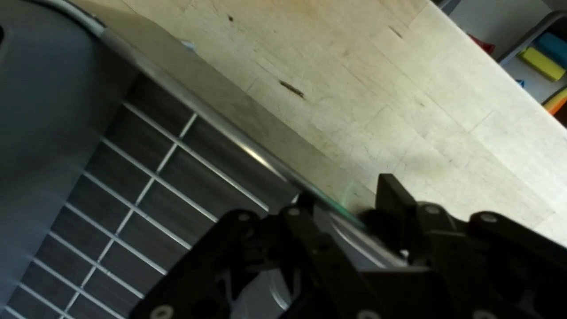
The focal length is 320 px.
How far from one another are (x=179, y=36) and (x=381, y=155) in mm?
178

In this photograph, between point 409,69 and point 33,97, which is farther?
point 409,69

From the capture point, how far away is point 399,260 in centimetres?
14.2

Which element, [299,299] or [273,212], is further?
[273,212]

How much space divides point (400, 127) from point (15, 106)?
0.724 ft

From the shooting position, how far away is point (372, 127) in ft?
0.801

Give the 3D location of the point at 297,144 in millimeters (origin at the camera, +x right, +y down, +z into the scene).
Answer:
(7, -10, 197)

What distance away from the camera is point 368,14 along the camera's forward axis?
0.224 m

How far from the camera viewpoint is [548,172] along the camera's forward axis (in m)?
0.237

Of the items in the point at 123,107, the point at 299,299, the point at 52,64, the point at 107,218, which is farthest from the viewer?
the point at 107,218

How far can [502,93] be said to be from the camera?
0.227m

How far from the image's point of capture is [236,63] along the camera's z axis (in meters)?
0.244

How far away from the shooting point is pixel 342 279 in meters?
0.082

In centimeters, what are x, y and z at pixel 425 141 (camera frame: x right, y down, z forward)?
(10.4, -1.4, 24.2)

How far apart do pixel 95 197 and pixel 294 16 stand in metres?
0.192

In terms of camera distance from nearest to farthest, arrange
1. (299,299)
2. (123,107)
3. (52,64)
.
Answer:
(299,299), (52,64), (123,107)

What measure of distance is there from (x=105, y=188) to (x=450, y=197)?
0.256 metres

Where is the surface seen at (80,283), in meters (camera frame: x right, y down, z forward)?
(-0.161, 0.097, 0.256)

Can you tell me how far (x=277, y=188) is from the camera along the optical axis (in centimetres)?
22.2

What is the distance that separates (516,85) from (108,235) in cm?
31.0

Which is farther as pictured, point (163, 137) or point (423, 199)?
point (423, 199)

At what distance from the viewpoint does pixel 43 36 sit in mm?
111

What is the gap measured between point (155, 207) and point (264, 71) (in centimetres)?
12.7
